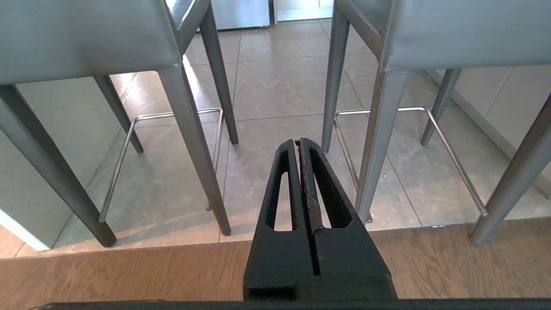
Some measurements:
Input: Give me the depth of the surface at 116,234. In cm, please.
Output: 81.9 centimeters
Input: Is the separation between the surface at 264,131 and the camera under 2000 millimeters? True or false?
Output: true
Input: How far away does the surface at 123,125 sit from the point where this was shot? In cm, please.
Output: 97.3 centimeters
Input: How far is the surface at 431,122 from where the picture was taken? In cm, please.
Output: 91.0 centimeters
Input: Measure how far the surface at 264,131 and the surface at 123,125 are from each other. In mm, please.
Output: 517 millimeters
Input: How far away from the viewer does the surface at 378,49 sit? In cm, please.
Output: 42.3 centimeters
